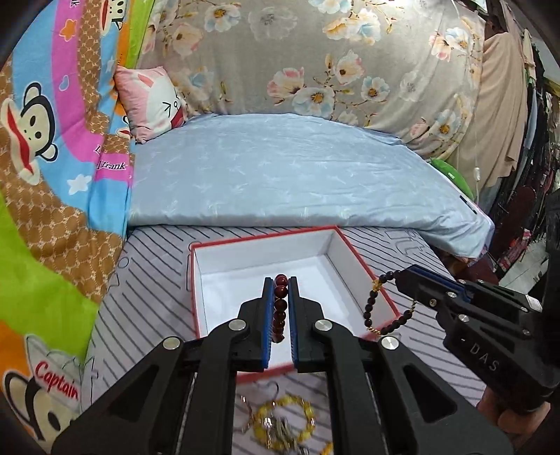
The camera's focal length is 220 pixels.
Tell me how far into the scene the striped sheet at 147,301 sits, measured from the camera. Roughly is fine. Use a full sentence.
Looking through the camera, the striped sheet at 147,301 is about 26 centimeters away.
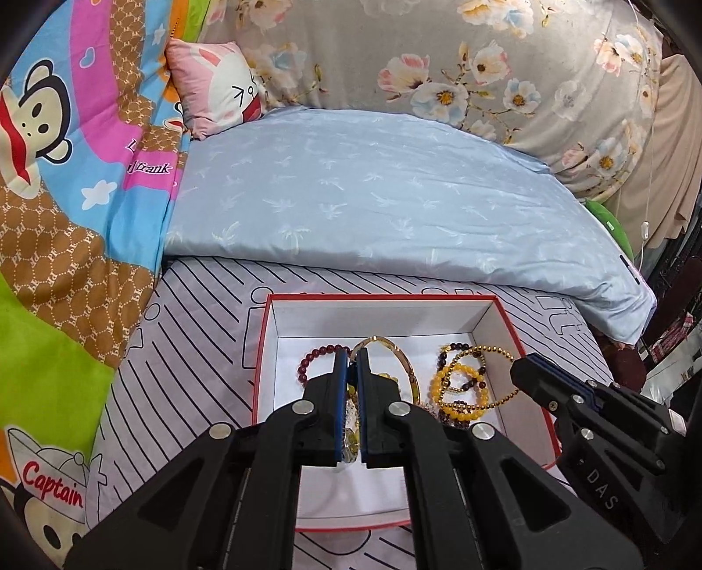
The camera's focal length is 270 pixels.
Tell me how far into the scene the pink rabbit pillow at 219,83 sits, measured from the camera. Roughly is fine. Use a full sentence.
Looking through the camera, the pink rabbit pillow at 219,83 is about 54 centimeters away.
